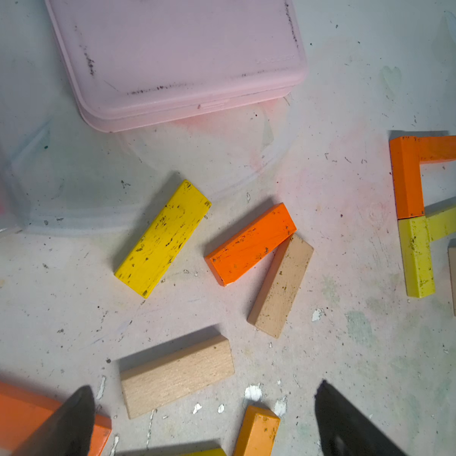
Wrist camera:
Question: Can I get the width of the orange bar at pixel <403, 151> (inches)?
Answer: Close to 1.2 in.

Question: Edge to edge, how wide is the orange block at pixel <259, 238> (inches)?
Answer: Maybe 1.2 in.

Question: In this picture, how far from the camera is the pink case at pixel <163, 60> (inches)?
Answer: It's about 7.2 in away.

